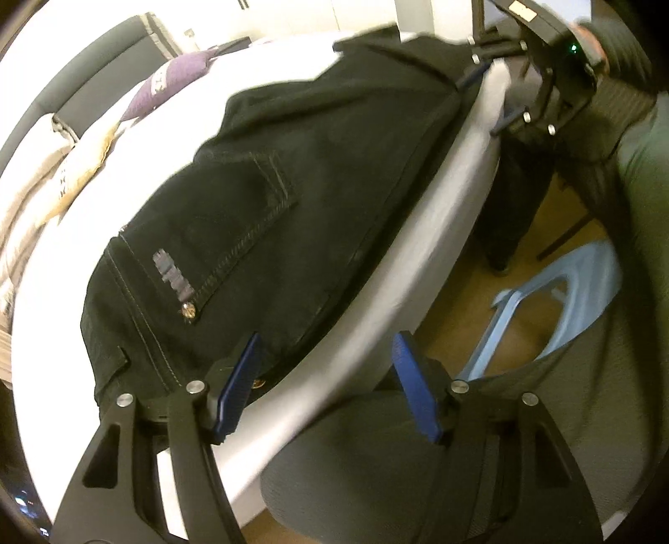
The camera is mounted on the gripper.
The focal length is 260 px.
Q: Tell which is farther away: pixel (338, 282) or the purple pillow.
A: The purple pillow is further away.
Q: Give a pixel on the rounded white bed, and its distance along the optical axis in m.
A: (422, 251), 0.235 m
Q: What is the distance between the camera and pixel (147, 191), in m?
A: Maybe 0.381 m.
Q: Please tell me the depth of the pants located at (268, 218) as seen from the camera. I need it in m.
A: 0.195 m or so.
